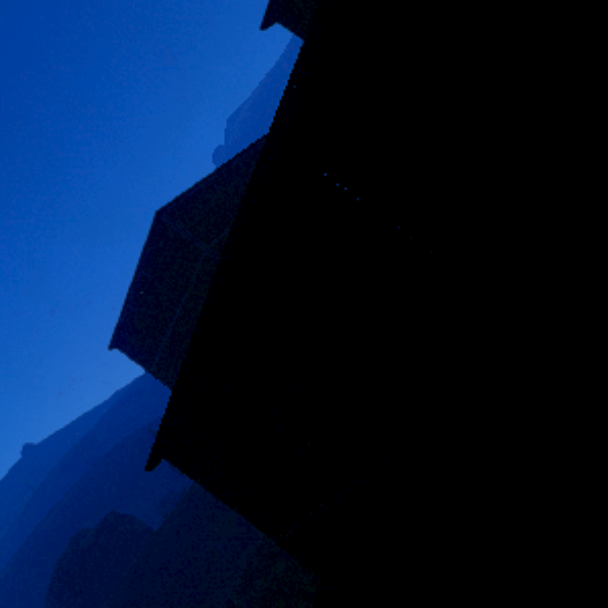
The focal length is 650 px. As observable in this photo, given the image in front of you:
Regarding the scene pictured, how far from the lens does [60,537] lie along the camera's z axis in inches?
2803

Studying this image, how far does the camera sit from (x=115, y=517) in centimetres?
5275

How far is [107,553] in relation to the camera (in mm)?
50781

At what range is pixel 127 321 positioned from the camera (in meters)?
27.2

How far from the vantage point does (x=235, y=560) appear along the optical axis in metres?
39.1

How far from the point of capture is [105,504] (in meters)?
72.3

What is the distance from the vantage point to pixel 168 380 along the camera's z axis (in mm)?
28099
